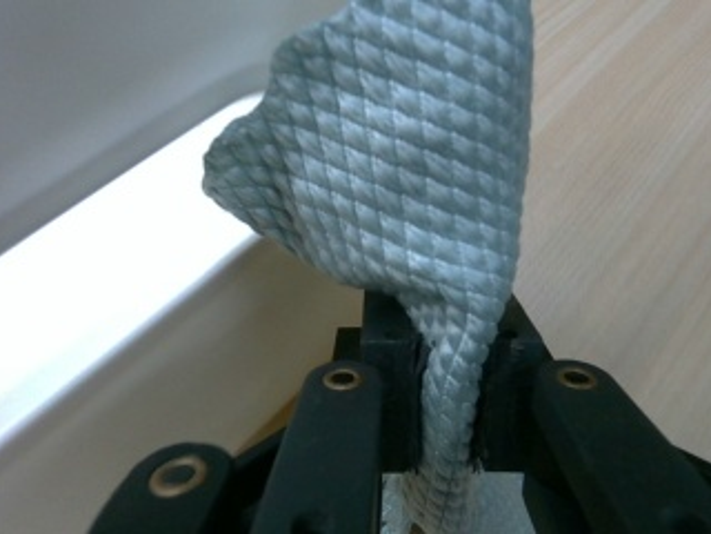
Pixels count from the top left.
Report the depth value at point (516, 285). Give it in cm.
Point (516, 285) sits about 17.2 centimeters away.
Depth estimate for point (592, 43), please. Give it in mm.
Its depth is about 236 millimeters.
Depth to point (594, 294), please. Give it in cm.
Maybe 16.6 centimeters.
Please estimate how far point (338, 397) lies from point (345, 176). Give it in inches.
That's roughly 1.4 inches.
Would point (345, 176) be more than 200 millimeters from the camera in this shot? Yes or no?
no
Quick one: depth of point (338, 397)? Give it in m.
The depth is 0.067 meters.
